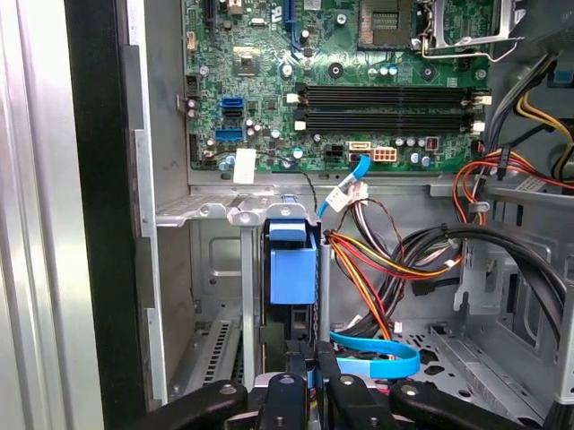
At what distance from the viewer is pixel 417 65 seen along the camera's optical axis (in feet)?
0.930

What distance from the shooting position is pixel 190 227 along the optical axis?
12.36 inches

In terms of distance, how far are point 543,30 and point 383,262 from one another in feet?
0.630

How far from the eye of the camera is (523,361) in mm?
248

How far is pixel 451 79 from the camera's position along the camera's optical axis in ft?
0.938

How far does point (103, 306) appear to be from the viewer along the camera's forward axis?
0.147 metres

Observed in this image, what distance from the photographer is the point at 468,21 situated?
279mm

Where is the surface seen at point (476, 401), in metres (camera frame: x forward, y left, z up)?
(0.235, -0.127, -0.122)

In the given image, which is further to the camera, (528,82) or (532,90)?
(532,90)

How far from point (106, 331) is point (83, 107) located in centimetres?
9.2

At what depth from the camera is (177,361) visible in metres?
0.243

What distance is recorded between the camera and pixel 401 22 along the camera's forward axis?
27.7 centimetres

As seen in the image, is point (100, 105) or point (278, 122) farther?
point (278, 122)

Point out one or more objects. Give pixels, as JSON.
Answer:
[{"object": "blue data cable", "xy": [395, 368]}]

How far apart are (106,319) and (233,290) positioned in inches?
7.11

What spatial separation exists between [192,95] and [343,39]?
12.7 centimetres

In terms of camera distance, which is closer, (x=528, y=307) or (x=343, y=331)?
(x=343, y=331)

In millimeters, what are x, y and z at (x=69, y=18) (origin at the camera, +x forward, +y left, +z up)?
(129, 80, 74)
